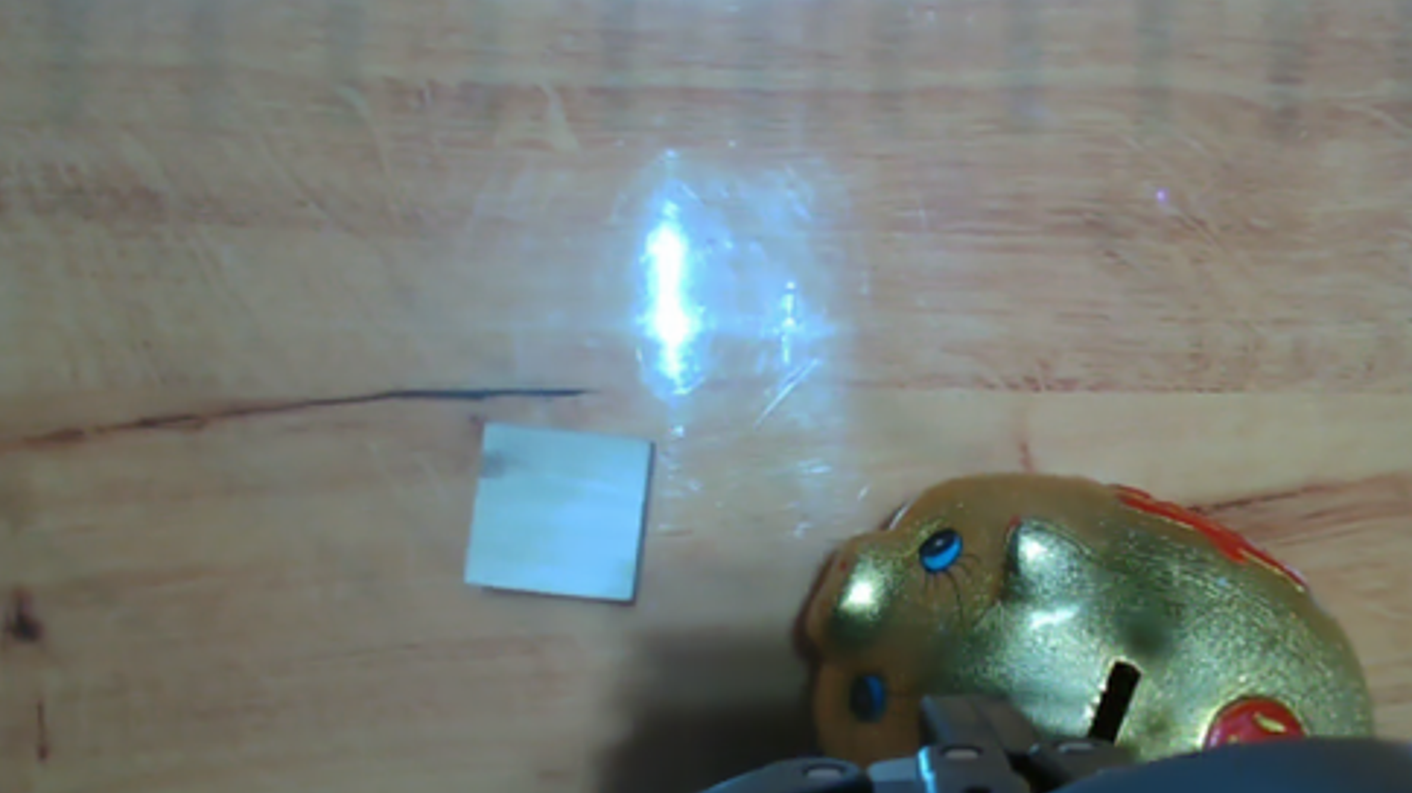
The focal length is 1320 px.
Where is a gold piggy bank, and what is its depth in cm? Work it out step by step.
Position in the image: (1048, 593)
Opposite edges: (803, 621), (1319, 611)
Size in pixels = √((1319 - 803)² + (621 - 611)²) = 516 px
True size ≈ 14.0 cm
Depth = focal length · true size / size in pixels = 1320 · 14.0 / 516 = 35.8 cm
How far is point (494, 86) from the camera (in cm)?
44.3
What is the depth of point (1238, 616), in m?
0.339
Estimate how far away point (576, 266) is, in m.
0.443
